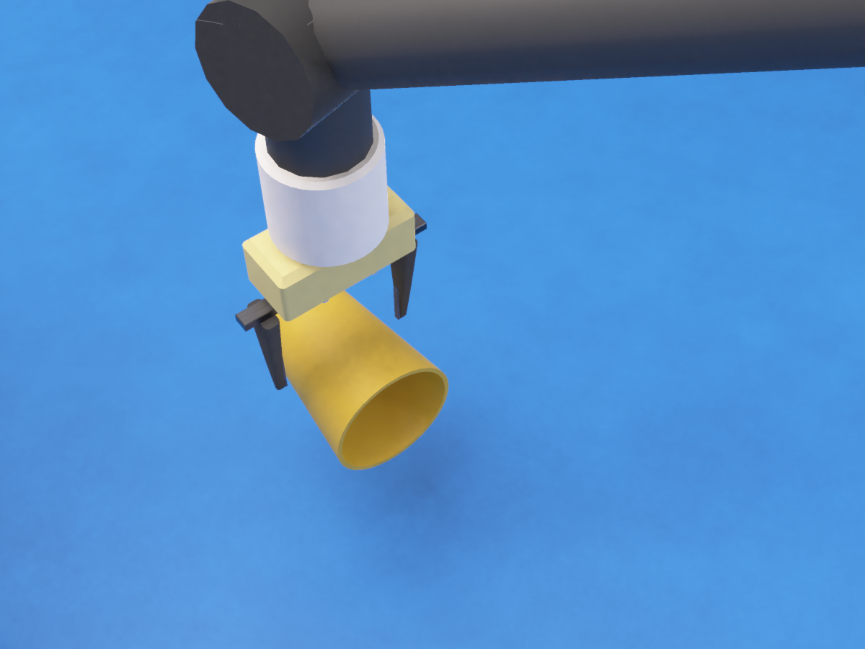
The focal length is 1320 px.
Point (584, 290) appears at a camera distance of 106 cm.
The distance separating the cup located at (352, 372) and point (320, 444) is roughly 18 cm.
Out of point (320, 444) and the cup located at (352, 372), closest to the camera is the cup located at (352, 372).
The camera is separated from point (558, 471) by 93 cm.
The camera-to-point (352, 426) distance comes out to 85 cm.
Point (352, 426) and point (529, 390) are 18 cm apart.
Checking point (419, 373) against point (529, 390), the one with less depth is point (419, 373).
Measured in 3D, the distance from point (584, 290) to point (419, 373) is 26 cm.
